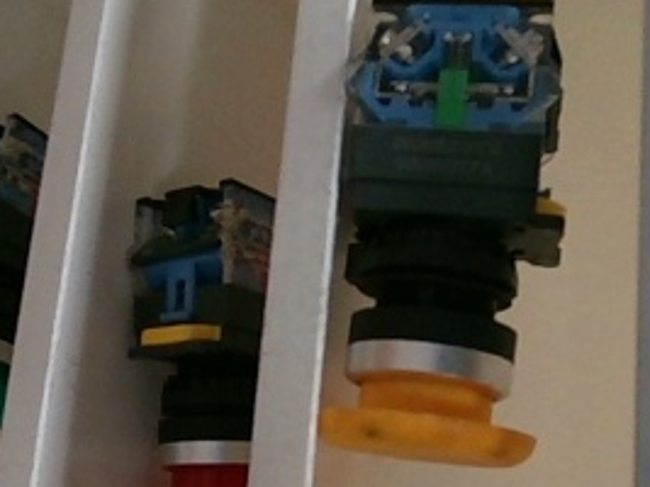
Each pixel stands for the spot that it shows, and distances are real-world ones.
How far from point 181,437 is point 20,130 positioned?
95 mm

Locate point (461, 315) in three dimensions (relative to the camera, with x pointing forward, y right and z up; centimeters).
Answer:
(15.8, 2.3, -1.2)

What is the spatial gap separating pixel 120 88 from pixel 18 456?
8.4 cm

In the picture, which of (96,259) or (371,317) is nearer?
(371,317)

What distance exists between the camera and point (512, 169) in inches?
6.20

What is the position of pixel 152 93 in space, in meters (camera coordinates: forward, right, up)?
(0.223, -0.040, 0.034)

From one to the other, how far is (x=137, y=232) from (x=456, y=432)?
95 mm

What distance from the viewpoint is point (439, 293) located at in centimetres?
16.0

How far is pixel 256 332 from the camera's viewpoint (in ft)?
0.670

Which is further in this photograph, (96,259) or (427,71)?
(96,259)

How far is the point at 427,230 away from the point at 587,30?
0.217 ft

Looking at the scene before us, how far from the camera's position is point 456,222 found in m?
0.159

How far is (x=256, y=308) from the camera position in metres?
0.206

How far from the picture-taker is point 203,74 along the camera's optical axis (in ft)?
0.779

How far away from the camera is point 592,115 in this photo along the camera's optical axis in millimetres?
196

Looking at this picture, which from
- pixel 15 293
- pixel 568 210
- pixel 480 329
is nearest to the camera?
pixel 480 329

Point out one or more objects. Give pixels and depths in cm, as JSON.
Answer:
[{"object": "drawer", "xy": [293, 480], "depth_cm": 14.7}, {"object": "button", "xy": [436, 239], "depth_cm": 16.1}]

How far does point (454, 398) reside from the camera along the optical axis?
0.515 ft
